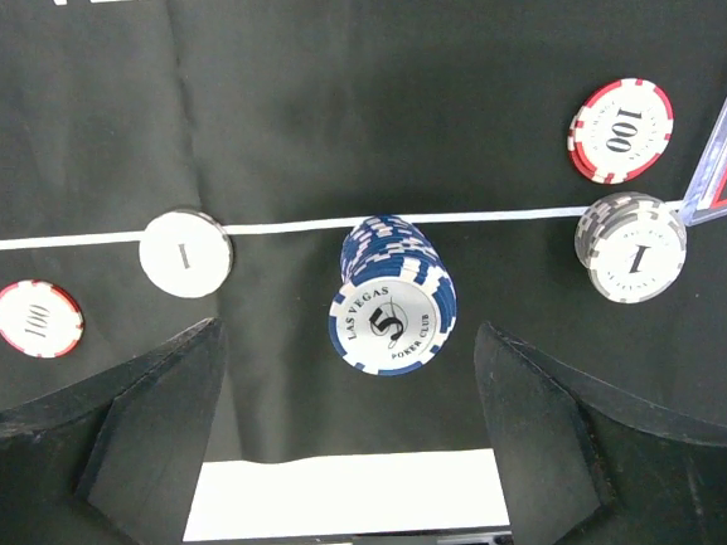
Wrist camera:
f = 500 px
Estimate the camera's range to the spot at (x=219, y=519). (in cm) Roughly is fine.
28 centimeters.
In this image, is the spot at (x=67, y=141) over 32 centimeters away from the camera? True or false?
False.
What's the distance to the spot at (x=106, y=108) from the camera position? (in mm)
199 millimeters.
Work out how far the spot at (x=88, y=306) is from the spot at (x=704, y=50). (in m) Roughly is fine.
0.29 meters.
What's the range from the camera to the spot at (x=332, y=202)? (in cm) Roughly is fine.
22 centimeters.
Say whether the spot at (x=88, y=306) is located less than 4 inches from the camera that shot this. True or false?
False.
